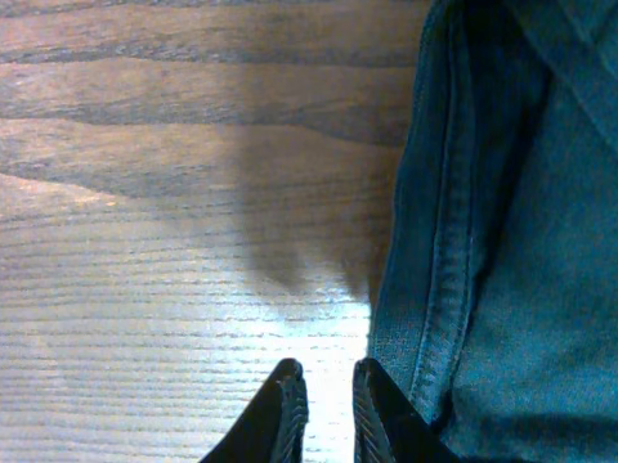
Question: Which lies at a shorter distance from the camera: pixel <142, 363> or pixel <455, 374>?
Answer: Pixel <455, 374> is closest.

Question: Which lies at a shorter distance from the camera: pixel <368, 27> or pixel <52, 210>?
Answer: Pixel <368, 27> is closest.

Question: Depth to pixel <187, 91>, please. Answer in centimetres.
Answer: Roughly 11.0 cm.

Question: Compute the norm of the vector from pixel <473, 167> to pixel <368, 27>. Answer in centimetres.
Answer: roughly 4.2 cm

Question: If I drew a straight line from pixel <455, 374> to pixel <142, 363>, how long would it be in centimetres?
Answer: 9.4 cm

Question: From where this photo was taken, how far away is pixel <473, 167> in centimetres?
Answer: Roughly 10.1 cm from the viewpoint.

